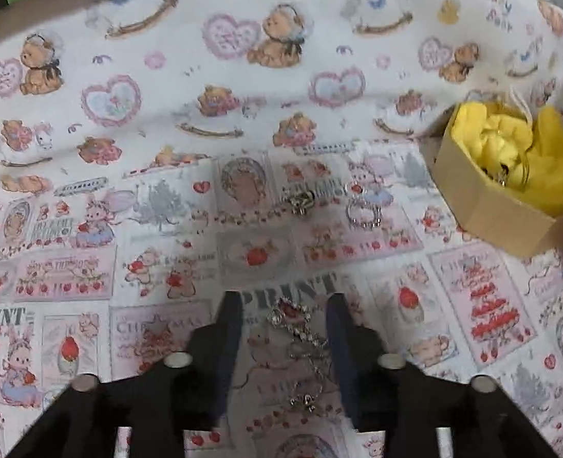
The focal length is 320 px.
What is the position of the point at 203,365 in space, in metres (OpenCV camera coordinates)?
(-0.021, 0.037, 0.077)

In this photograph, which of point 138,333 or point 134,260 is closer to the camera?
point 138,333

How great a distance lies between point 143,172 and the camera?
7.73 inches

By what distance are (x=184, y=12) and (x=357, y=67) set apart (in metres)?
0.105

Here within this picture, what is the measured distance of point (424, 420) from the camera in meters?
0.053

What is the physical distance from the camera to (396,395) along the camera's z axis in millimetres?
64

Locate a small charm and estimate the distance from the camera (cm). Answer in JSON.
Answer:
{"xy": [300, 200], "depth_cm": 18.8}

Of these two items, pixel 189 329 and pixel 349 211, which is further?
pixel 349 211

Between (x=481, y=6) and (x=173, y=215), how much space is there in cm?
23.5

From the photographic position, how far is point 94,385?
6.2 cm

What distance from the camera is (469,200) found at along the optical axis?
0.554 ft

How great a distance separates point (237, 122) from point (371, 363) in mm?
157

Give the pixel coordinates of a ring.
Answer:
(361,216)

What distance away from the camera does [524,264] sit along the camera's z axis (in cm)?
16.1

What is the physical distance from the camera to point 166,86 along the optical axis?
151mm

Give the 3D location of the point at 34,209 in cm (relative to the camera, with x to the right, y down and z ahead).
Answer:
(-17.8, -1.2, 17.6)

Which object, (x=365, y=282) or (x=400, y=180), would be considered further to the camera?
(x=400, y=180)

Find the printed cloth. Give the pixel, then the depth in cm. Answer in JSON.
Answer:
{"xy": [77, 287], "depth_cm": 14.6}

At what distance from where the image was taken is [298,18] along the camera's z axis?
136 millimetres

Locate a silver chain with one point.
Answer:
(304, 336)

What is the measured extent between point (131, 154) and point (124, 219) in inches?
1.76
